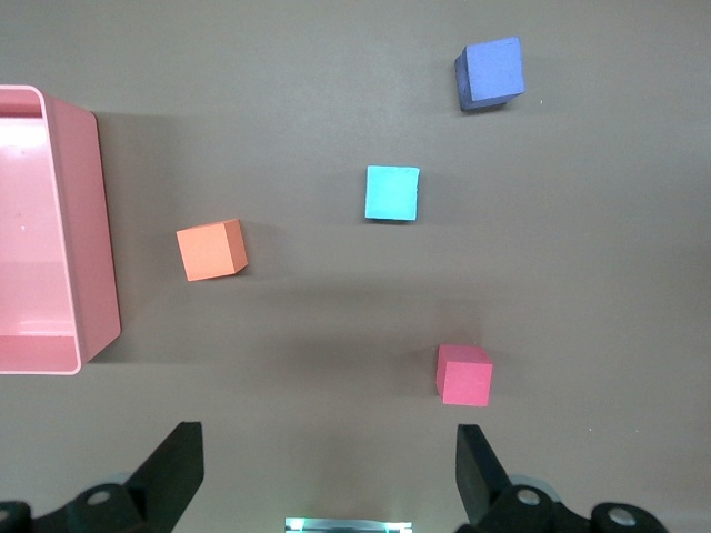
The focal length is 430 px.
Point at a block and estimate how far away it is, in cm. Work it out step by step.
Location: (490, 67)
Edges: (457, 80), (522, 67)
Size in the image = sqrt((522 - 457)**2 + (80 - 67)**2) = 66 px
True size ~ 7.2 cm
Depth = focal length * true size / size in the image = 430 * 7.2 / 66 = 46.9 cm
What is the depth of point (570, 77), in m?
0.521
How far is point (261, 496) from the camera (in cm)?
64.7
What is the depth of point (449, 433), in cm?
62.0
